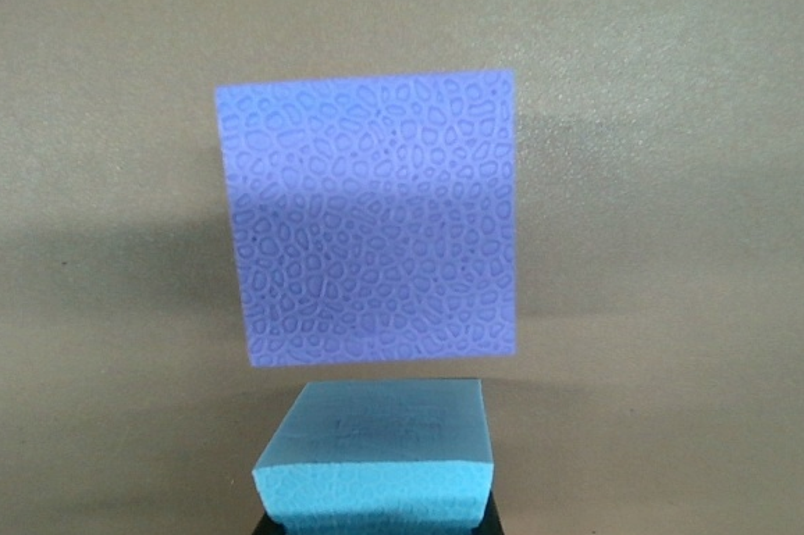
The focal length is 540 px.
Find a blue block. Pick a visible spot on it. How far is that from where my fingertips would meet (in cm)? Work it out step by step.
Where the fingertips would meet: at (385, 524), depth ≈ 16.4 cm
Blue block: at (372, 473), depth ≈ 13.0 cm
Ahead = object depth - fingertip depth = 13.0 - 16.4 = -3.4 cm
Right of the fingertips ≈ -0.1 cm
Down from the fingertips ≈ -2.5 cm
Total distance = sqrt(ahead^2 + right^2 + down^2) = sqrt((-3.4)^2 + (-0.1)^2 + (-2.5)^2) = 4.2 cm
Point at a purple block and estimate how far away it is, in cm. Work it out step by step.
Pixel: (372, 193)
Opposite edges: (364, 79), (378, 360)
Apparent size = sqrt((378 - 364)^2 + (360 - 79)^2) = 281 px
Actual size ≈ 9.0 cm
Depth = focal length * actual size / apparent size = 540 * 9.0 / 281 = 17.3 cm
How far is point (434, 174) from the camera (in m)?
0.172
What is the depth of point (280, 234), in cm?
17.7
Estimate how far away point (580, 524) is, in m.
0.200
